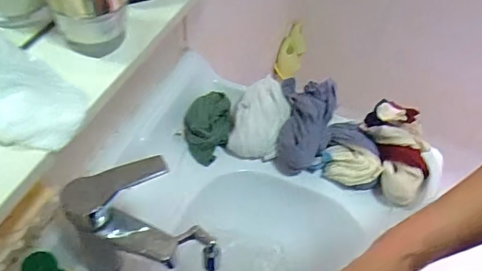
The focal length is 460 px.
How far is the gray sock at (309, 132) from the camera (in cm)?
76.9
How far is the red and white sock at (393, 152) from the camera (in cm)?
73.2
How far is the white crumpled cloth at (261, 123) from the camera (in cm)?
77.8
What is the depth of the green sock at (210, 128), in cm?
78.9
